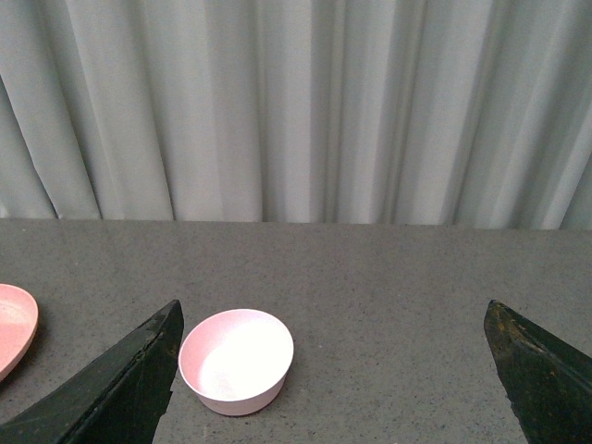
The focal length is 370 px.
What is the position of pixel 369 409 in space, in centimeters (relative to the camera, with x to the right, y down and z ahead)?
(7.7, 19.3, 38.6)

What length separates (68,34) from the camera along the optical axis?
565 millimetres

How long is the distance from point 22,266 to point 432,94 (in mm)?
741

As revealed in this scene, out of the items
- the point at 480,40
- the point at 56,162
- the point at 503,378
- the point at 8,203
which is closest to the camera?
the point at 503,378

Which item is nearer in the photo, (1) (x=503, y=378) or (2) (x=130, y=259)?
(1) (x=503, y=378)

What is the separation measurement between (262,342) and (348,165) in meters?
0.388

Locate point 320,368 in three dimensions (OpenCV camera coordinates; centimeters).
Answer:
(2.8, 16.7, 43.2)

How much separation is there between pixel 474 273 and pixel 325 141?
1.111 feet

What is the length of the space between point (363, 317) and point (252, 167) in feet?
1.109

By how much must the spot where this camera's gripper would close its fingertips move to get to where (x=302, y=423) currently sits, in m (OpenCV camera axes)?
(-0.001, 0.178, 0.273)

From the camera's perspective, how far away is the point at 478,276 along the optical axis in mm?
584

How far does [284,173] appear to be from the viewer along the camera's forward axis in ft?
2.272

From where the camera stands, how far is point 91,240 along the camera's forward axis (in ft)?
2.195

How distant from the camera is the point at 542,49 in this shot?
566 millimetres

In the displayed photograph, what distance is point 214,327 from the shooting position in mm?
441

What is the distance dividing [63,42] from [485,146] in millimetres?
741

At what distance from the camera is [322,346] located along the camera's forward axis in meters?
0.460

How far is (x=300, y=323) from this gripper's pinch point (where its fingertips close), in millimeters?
409

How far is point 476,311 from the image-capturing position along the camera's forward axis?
513 mm

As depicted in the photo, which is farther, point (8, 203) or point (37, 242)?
point (8, 203)

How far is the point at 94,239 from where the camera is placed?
0.672 meters

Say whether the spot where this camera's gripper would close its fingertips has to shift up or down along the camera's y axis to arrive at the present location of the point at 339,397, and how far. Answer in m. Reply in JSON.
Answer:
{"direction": "down", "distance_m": 0.163}

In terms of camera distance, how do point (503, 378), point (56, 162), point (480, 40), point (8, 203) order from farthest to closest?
point (8, 203)
point (56, 162)
point (480, 40)
point (503, 378)

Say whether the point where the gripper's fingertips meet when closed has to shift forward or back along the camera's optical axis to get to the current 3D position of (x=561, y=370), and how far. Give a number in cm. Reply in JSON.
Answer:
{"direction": "back", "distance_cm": 2.7}

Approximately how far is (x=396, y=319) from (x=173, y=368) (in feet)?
1.467

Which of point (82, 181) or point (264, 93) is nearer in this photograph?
point (264, 93)

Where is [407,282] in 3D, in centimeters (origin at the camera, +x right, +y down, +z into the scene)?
(17.1, 8.7, 56.7)
